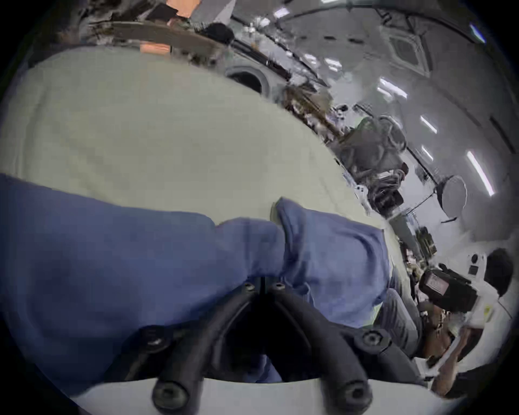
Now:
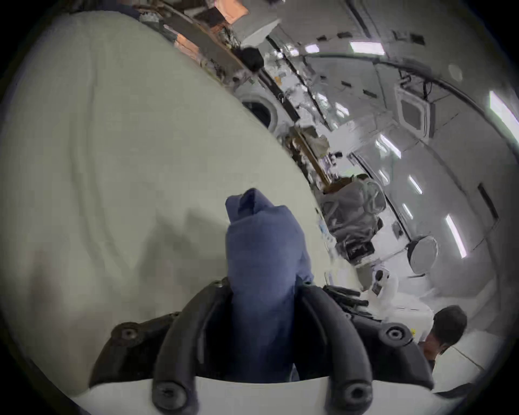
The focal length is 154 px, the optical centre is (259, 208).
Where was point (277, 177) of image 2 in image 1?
[282, 129]
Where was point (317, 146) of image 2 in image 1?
[319, 99]
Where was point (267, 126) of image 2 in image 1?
[259, 92]
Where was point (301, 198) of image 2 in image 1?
[317, 150]
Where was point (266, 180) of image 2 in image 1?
[267, 129]
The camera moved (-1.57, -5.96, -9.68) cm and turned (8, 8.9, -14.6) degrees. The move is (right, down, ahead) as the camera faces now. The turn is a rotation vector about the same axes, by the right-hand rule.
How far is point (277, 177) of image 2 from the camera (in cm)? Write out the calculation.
Match in image 1: (282, 129)
Lens distortion: too large to triangulate
Depth ≈ 62.7 cm
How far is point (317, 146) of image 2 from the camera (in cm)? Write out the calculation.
Match in image 1: (319, 99)
Lens distortion: too large to triangulate
Depth ≈ 155.2 cm
